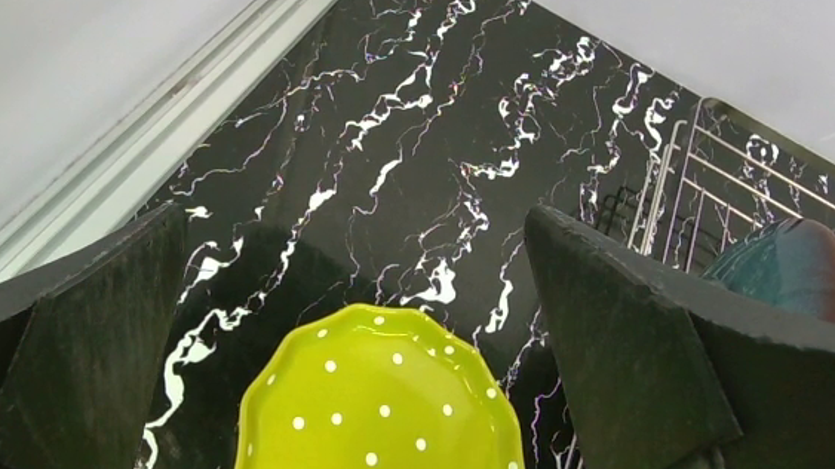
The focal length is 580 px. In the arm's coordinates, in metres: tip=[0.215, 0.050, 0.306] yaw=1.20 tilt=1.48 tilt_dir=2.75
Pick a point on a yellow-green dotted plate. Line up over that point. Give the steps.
Yellow-green dotted plate: pixel (371, 404)
Where the gripper would land: (263, 416)
Gap right in the picture ≈ 0.072 m
Gap up in the picture ≈ 0.014 m
Picture right, in the arm's axes = (cos(yaw), sin(yaw)) = (cos(1.20), sin(1.20)) = (0.362, 0.932)
Picture up, in the arm's axes = (-sin(yaw), cos(yaw)) = (-0.932, 0.362)
Move = gap right × picture right + gap up × picture up = 0.072 × (0.362, 0.932) + 0.014 × (-0.932, 0.362) = (0.013, 0.072) m
Goal = tip + move = (0.215, 0.050) + (0.013, 0.072) = (0.228, 0.122) m
Distance to move = √(0.013² + 0.072²) = 0.073 m
Lined up already (within 0.02 m)? 0.073 ≥ 0.02, so no
